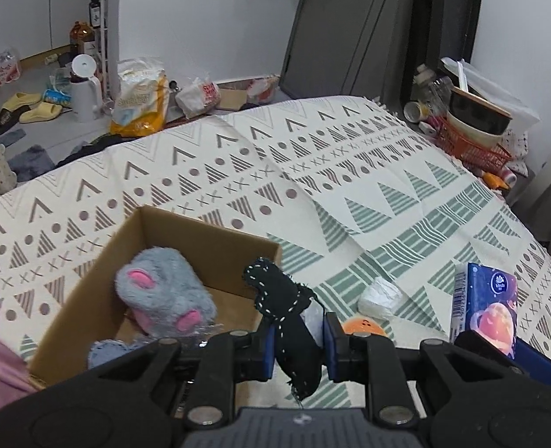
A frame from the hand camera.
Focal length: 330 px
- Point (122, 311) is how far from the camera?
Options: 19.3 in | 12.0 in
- 12.0 in
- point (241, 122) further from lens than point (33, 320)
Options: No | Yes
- Yes
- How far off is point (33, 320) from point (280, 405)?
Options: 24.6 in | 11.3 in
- 11.3 in
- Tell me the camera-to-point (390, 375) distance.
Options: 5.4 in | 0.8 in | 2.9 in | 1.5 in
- 2.9 in
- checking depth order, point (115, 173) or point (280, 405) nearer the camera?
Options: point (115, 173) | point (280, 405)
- point (280, 405)
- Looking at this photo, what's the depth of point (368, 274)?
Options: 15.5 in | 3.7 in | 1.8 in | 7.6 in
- 15.5 in
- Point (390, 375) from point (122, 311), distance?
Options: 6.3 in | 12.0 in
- 12.0 in
